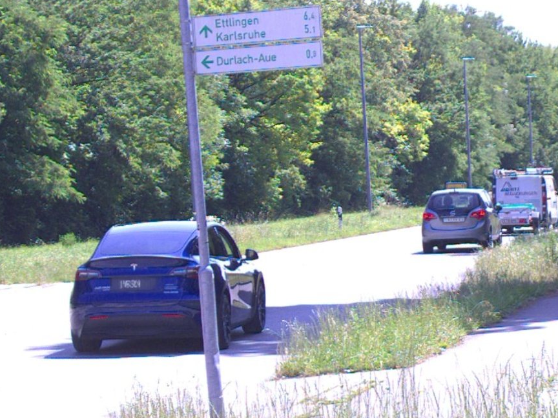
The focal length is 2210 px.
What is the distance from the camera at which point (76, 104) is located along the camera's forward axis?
79.9 metres

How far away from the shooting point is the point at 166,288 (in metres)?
26.3

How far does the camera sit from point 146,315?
2632 centimetres

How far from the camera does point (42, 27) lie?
7884 centimetres

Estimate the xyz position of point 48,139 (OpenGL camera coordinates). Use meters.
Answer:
(-8.19, 2.49, -79.13)

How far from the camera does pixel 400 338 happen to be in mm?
22425

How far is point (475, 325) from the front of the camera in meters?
25.0

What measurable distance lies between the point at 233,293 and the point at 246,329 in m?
3.33

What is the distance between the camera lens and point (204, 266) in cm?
2646

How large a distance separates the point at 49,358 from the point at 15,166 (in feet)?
177

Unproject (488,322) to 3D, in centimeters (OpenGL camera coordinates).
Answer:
(250, -135, -2631)

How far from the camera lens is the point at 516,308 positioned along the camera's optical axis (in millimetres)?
28271

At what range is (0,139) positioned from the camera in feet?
258

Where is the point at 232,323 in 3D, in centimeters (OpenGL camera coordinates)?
(-55, -137, -2674)
